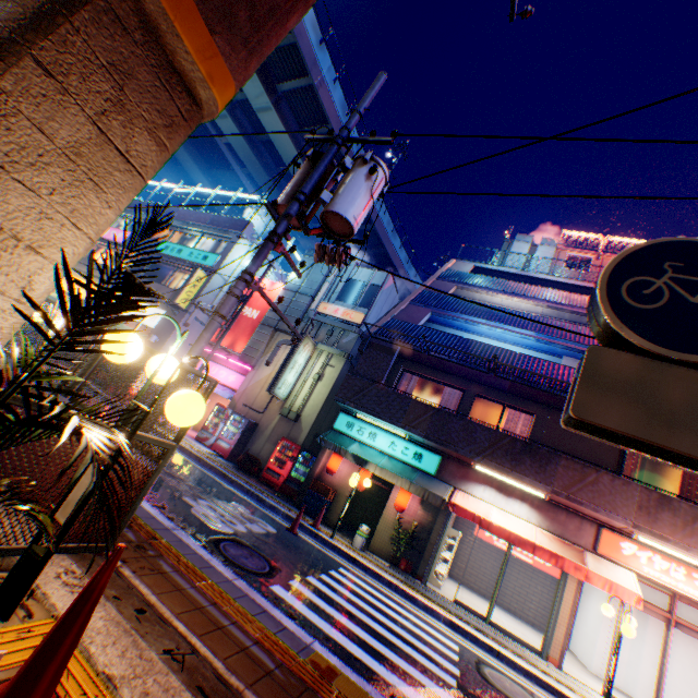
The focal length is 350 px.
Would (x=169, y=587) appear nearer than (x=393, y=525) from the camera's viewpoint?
Yes

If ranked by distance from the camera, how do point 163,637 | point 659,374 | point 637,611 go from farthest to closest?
point 637,611, point 163,637, point 659,374

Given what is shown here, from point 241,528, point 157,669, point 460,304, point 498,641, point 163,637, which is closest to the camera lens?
point 157,669

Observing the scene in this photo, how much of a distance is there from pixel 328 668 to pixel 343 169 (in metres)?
8.19

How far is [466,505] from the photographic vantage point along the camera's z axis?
11438 mm

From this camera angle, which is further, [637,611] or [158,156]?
[637,611]

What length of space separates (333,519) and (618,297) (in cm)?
1399

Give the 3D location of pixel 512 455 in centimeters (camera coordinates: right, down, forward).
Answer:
(519, 338, 1110)

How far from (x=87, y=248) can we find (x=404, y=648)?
7.82 metres

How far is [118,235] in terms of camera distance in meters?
26.1

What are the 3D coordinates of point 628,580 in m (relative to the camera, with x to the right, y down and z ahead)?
(7.63, 6.32, 9.52)

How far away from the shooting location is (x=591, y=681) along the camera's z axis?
34.2 ft

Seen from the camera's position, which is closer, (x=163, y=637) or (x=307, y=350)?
(x=163, y=637)

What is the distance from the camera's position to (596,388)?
122 cm

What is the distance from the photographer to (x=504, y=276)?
71.8ft

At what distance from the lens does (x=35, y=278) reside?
2.98 m

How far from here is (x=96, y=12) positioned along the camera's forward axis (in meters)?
2.81

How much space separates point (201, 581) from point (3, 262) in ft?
13.5

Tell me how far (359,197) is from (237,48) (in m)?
3.44

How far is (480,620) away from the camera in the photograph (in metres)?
10.7

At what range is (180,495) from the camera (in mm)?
8227

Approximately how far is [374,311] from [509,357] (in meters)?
7.81

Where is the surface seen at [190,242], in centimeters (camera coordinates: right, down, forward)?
(-1107, -742, 2434)
